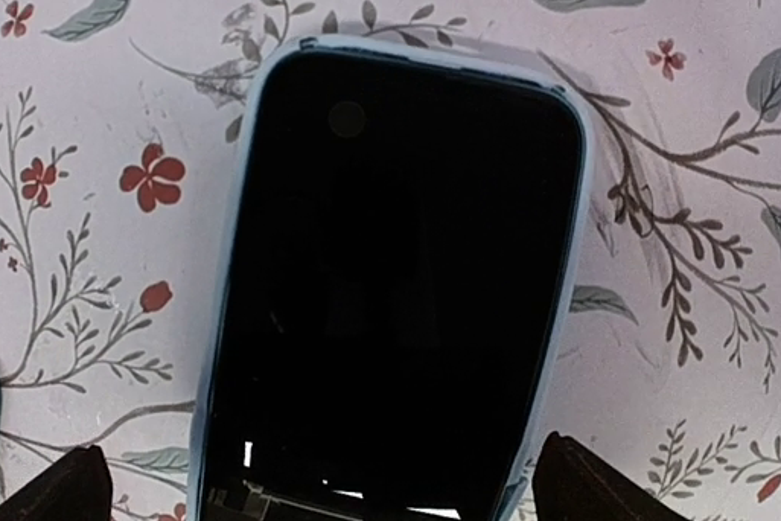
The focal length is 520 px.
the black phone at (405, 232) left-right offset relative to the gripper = Right by 1.8 cm
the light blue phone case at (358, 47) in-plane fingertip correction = Right by 0.9 cm, then up by 7.3 cm
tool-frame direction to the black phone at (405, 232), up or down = Up
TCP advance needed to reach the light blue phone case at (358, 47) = 5.3 cm
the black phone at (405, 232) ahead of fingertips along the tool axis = 3.4 cm
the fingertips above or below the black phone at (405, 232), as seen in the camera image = Below
